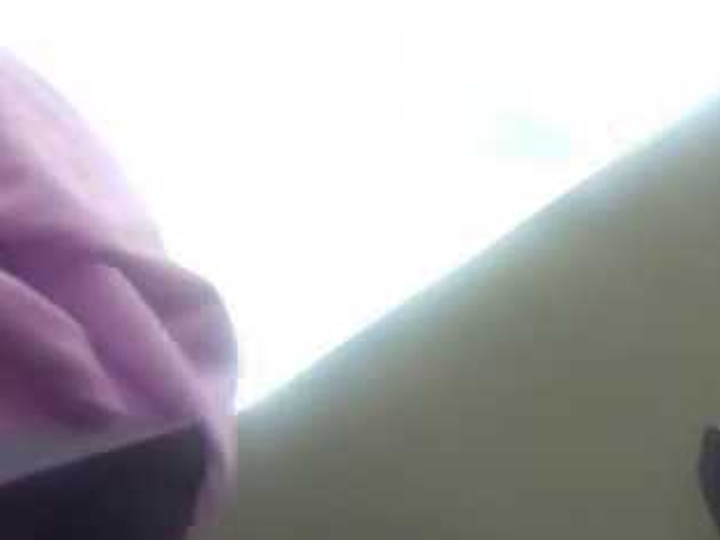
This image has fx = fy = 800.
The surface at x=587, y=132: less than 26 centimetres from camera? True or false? False.
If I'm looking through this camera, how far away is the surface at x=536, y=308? 61.0 centimetres.
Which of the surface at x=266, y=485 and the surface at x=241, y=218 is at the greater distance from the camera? The surface at x=266, y=485.
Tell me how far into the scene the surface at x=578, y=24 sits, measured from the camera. 45.6 centimetres.
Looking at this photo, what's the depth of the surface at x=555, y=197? 53.9 centimetres.
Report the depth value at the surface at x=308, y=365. 65.5 centimetres.
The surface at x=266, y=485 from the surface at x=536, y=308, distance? 33.7 centimetres.
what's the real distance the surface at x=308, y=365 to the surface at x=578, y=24 35.1 centimetres.
